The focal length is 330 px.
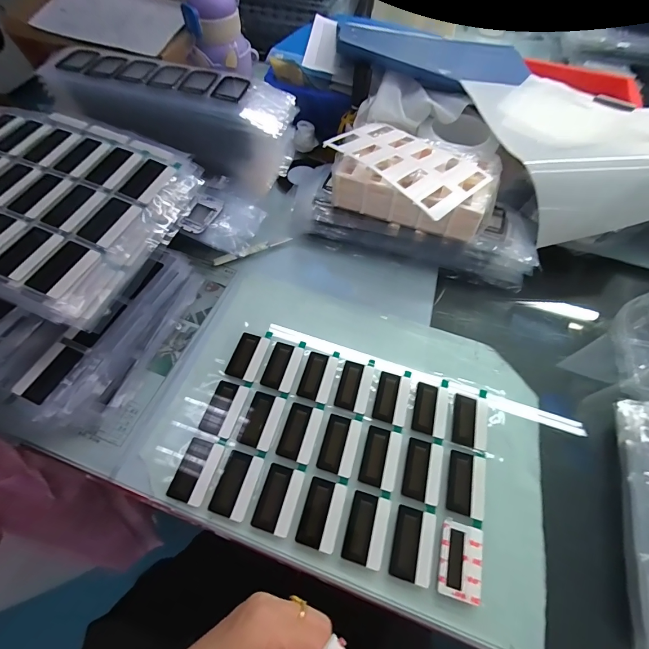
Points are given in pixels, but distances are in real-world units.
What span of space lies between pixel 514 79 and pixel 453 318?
1.358 feet

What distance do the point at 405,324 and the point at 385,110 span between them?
294 mm

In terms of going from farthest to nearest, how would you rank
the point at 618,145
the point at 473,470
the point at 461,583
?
1. the point at 618,145
2. the point at 473,470
3. the point at 461,583

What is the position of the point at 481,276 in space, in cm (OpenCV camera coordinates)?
(20.3, -6.2, 43.1)

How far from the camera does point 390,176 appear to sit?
0.372 meters

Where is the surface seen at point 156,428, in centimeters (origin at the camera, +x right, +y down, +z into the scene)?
(-17.0, 10.5, 33.6)

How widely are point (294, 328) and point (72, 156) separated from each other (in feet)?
1.000

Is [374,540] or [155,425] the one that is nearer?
[374,540]

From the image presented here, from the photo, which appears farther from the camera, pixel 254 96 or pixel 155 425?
pixel 254 96

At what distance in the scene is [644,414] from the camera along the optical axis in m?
0.320

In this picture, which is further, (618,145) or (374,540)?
(618,145)

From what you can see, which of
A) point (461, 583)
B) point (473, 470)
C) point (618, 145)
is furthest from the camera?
point (618, 145)

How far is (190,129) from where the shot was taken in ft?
1.391

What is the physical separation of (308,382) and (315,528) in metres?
0.134

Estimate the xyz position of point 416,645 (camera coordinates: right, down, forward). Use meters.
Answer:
(0.116, 0.406, 0.421)

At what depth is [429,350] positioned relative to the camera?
0.391m

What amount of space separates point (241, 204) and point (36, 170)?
0.211 metres

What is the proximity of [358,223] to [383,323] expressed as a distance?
0.139m

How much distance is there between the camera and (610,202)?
380 mm

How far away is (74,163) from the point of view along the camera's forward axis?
1.180 feet

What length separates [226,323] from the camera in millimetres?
396

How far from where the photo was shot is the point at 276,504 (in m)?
0.299

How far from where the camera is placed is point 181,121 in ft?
1.371
